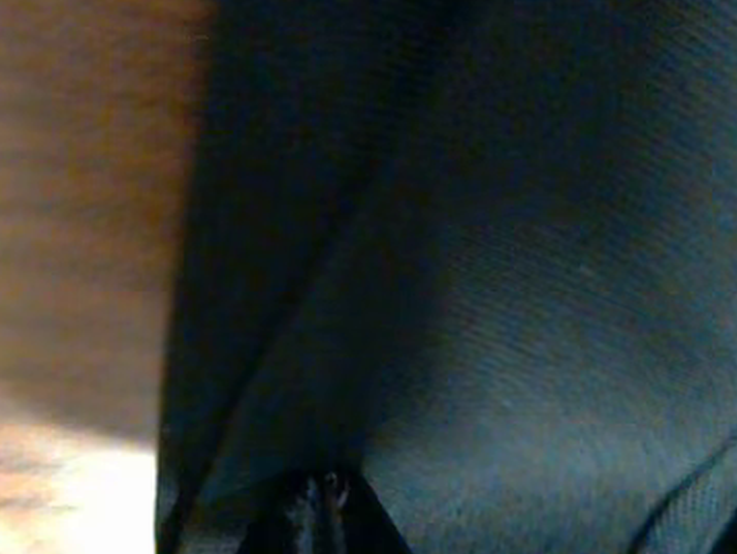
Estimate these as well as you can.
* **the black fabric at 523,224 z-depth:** 8.6cm
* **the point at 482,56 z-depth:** 7.5cm
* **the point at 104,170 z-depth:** 7.0cm
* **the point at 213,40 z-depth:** 6.7cm
